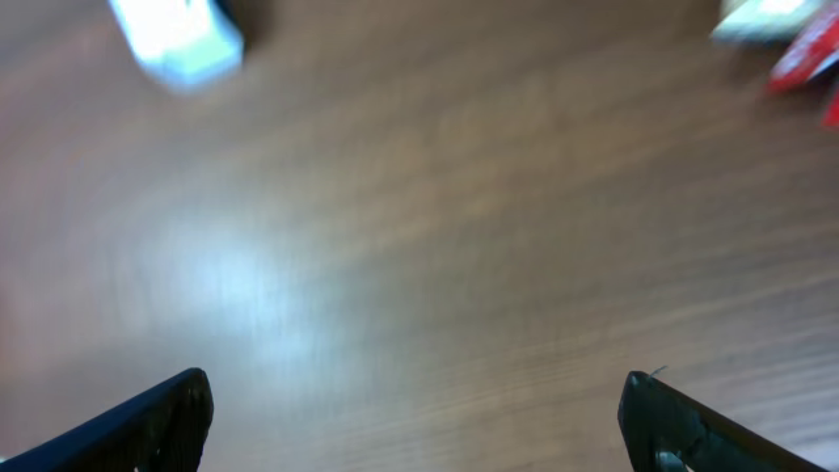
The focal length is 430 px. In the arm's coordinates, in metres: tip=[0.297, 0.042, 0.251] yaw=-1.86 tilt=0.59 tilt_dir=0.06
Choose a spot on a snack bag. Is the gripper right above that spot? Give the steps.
Snack bag: at (810, 57)
Going straight down, the gripper lands at: (489, 314)
Gap right in the picture ≈ 0.220 m
Gap up in the picture ≈ 0.176 m
Picture right, in the arm's axes = (cos(yaw), sin(yaw)) = (cos(-1.86), sin(-1.86)) = (-0.285, -0.958)
Picture up, in the arm's axes = (-sin(yaw), cos(yaw)) = (0.958, -0.285)
Move = gap right × picture right + gap up × picture up = 0.220 × (-0.285, -0.958) + 0.176 × (0.958, -0.285) = (0.106, -0.261) m
Target = tip + move = (0.297, 0.042) + (0.106, -0.261) = (0.403, -0.219) m
Length of the move = √(0.106² + (-0.261)²) = 0.282 m
Lined up (within 0.02 m)? 0.282 ≥ 0.02, so no
